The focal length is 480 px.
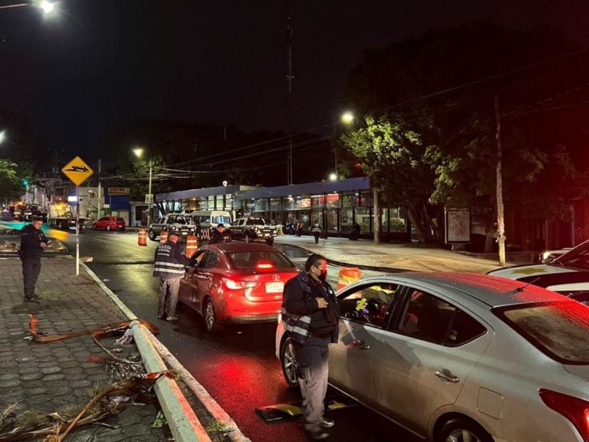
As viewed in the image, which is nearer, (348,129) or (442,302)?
(442,302)

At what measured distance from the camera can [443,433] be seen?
11.4ft

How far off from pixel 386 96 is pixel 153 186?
49.9 m

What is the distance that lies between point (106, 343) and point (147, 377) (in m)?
2.25

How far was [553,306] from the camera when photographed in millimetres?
3740

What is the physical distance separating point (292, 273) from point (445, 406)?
4.80 metres

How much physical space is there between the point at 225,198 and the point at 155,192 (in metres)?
22.2

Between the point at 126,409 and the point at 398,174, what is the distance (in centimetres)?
2269

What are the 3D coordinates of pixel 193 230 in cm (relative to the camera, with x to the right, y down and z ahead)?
(-652, 59, 3121)

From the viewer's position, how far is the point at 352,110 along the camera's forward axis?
27.5m

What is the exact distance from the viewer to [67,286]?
39.7 ft

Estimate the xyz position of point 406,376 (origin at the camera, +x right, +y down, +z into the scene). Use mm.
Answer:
(886, 1227, 3813)

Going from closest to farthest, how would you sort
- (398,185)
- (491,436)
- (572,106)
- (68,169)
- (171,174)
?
(491,436) → (68,169) → (572,106) → (398,185) → (171,174)

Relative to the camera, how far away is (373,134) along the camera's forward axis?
26.2 m

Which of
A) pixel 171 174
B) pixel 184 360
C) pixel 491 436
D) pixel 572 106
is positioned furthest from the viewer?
pixel 171 174

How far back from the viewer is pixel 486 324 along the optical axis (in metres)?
3.43

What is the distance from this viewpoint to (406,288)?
424cm

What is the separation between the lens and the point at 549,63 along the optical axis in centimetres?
2044

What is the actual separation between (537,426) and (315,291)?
199 centimetres

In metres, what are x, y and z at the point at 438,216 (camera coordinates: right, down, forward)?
(8.38, -0.25, 28.12)

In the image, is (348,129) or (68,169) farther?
(348,129)

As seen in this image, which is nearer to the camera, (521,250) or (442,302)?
(442,302)

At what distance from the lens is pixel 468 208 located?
26196 millimetres
